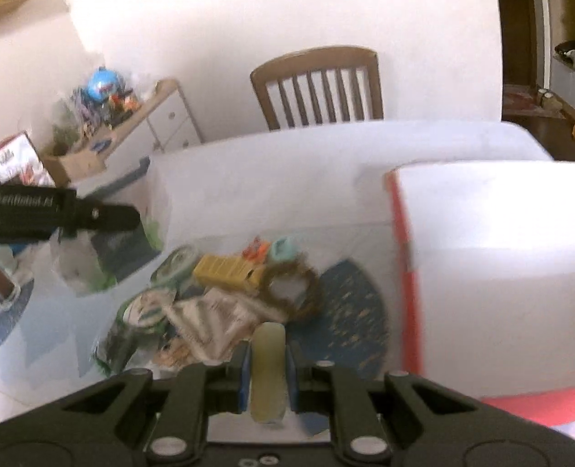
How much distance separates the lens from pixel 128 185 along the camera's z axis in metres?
0.22

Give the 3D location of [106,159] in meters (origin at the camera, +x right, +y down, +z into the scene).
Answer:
(-0.500, -0.218, 0.839)

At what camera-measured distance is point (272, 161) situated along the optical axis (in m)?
0.58

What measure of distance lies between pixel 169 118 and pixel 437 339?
1199 mm

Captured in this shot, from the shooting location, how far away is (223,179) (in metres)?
0.58

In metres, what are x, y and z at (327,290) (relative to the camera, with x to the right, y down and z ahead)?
(0.042, 0.059, 0.352)

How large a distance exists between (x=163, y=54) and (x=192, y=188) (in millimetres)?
931

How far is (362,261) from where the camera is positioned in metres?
0.37

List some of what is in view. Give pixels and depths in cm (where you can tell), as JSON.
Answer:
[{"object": "blue patterned mat", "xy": [349, 309], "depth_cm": 32.6}, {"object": "yellow packet", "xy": [222, 271], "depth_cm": 36.5}, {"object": "brown ring", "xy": [290, 287]}, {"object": "bag", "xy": [113, 245], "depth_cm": 20.9}, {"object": "pale yellow tape roll", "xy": [269, 368], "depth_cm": 12.1}]

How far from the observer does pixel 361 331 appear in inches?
11.99

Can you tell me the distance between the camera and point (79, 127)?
3.309 feet

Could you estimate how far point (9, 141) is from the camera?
2.120 feet

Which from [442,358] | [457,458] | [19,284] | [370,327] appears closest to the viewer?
[457,458]

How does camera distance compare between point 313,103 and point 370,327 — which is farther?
point 313,103

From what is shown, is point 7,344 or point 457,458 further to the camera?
point 7,344

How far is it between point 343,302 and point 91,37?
1.49 metres

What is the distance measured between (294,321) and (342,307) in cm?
5.0

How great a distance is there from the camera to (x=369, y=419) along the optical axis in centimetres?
6.3
